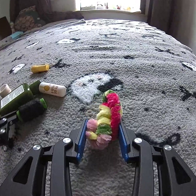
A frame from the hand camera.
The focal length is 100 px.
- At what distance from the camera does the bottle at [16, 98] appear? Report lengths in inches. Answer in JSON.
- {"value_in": 5.3}
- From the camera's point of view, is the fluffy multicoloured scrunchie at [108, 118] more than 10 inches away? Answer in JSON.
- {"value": false}
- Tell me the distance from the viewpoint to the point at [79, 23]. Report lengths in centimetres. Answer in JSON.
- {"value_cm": 64.0}
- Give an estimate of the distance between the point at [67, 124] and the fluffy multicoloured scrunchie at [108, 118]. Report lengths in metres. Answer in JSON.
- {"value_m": 0.065}
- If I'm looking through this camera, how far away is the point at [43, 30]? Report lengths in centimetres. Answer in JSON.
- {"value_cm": 74.1}
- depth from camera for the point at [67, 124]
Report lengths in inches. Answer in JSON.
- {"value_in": 5.5}
